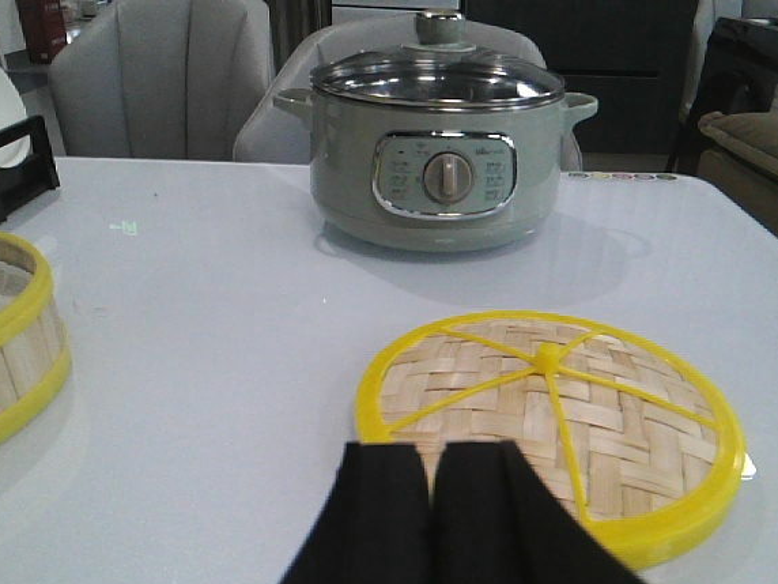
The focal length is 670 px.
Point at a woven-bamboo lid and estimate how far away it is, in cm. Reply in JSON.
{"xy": [626, 432], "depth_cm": 34.8}
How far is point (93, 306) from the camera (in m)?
0.513
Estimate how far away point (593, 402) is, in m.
0.363
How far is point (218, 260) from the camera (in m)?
0.596
